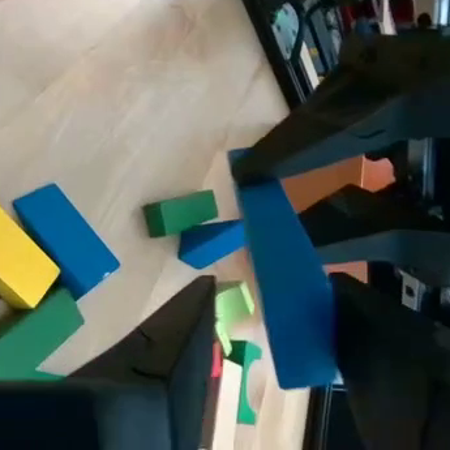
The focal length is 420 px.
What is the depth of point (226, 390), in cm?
30.7
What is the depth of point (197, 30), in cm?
40.5
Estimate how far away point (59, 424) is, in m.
0.037
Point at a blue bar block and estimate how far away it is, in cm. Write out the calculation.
Position in the image: (56, 226)
Edge pixels: (31, 193), (98, 283)
Size in the image = sqrt((98 - 31)**2 + (283 - 193)**2) = 112 px
Real size ~ 5.9 cm
Distance = focal length * real size / size in the image = 420 * 5.9 / 112 = 22.1 cm
